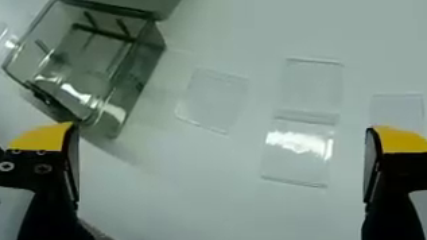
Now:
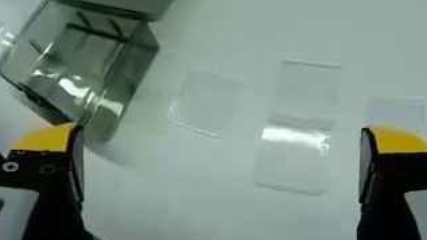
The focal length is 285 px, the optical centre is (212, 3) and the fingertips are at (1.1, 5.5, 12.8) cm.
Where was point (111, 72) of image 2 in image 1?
[118, 71]
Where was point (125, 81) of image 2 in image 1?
[133, 80]
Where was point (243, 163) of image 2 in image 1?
[249, 159]
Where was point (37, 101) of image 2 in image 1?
[45, 100]
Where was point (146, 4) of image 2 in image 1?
[153, 4]
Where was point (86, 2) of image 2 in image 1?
[93, 2]
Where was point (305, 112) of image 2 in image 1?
[310, 107]
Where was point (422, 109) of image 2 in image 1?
[422, 104]
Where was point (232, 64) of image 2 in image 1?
[237, 62]
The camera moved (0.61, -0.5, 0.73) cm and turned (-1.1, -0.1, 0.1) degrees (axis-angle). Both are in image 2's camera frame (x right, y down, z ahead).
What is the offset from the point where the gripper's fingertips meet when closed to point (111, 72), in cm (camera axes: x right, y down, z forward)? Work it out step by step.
In image 1: (118, 71)
Lens distortion: small
With the camera's turn undone = (118, 71) rotated by (1.1, 0.1, -0.1) degrees = (119, 65)
Shift in x = 119 - 111 = 8 px, too small to triangulate
Depth: about 21.0 cm
Right of the camera: about -8.0 cm
Down from the camera: about 5.4 cm
From the fingertips = (right, down, depth) - fingertips = (-8.0, 5.4, 21.0) - (1.1, 5.5, 12.8) = (-9.1, -0.1, 8.2) cm
Between the fingers? no
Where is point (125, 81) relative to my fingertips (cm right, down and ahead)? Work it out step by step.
In image 1: (133, 80)
Lens distortion: small
With the camera's turn undone = (133, 80) rotated by (1.1, 0.1, -0.1) degrees = (134, 74)
Shift in x = 134 - 125 = 9 px, too small to triangulate
Depth: about 23.1 cm
Right of the camera: about -7.5 cm
Down from the camera: about 6.7 cm
From the fingertips = (right, down, depth) - fingertips = (-7.5, 6.7, 23.1) - (1.1, 5.5, 12.8) = (-8.6, 1.2, 10.3) cm
Between the fingers? no
